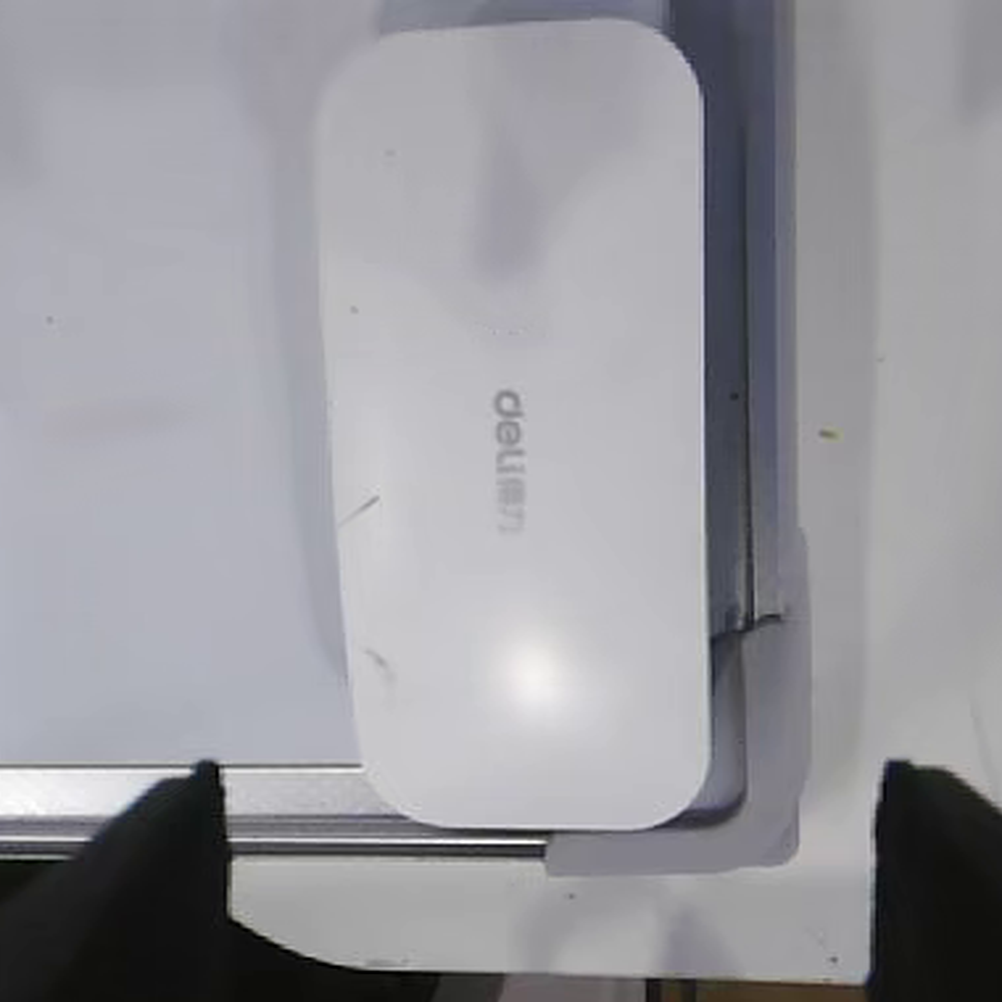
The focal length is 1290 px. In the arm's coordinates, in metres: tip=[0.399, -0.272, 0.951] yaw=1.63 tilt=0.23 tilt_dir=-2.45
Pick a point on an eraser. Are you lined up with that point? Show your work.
Eraser: pixel (518, 425)
Where the gripper would land: (606, 609)
Offset right in the image ≈ -0.014 m
Offset up in the image ≈ 0.030 m
Image right, in the arm's axes = (cos(yaw), sin(yaw)) = (cos(1.63), sin(1.63)) = (-0.059, 0.998)
Image up, in the arm's axes = (-sin(yaw), cos(yaw)) = (-0.998, -0.059)
Move = offset right · image right + offset up · image up = -0.014 · (-0.059, 0.998) + 0.030 · (-0.998, -0.059) = (-0.029, -0.016) m
Target = tip + move = (0.399, -0.272) + (-0.029, -0.016) = (0.370, -0.288) m
Distance to move = √((-0.029)² + (-0.016)²) = 0.033 m
Lined up (within 0.02 m)? 0.033 ≥ 0.02, so no
